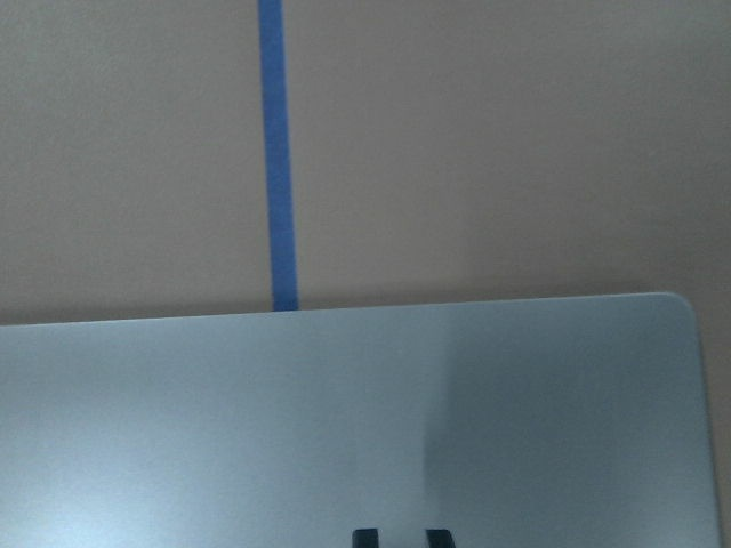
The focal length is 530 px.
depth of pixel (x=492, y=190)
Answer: About 207mm
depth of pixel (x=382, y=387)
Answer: About 193mm
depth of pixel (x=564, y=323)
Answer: About 192mm
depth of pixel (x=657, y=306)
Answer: About 191mm
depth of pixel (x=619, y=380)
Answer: About 190mm
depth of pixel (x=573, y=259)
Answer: About 204mm
